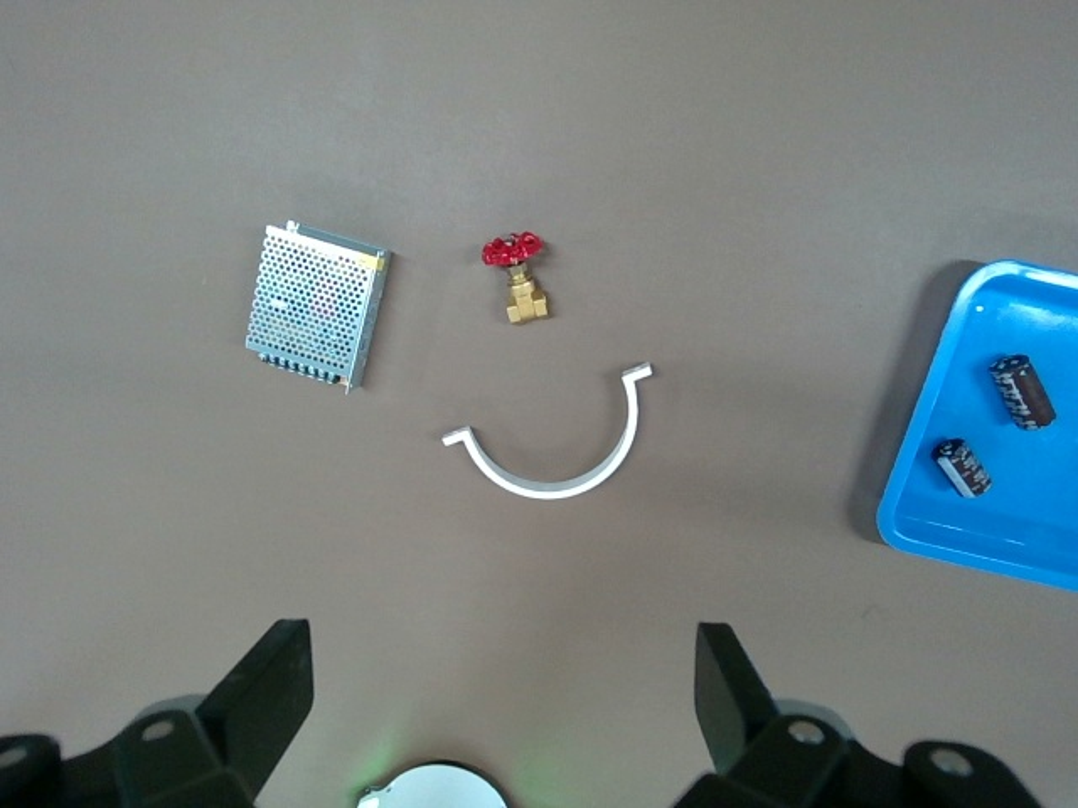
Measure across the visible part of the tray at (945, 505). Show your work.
True span ≈ 26.5 cm
Edge pixels: (973, 568), (1041, 268)
Span in pixels = √((1041 − 973)² + (568 − 268)²) = 308 px
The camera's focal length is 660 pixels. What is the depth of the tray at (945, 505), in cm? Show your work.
Depth = focal length × true span ÷ span in pixels = 660 × 26.5 ÷ 308 = 56.8 cm
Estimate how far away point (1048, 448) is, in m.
0.586
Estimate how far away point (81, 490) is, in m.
0.656
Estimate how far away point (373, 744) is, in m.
0.702
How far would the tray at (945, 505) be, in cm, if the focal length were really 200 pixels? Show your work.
Depth = focal length × true span ÷ span in pixels = 200 × 26.5 ÷ 308 = 17.2 cm
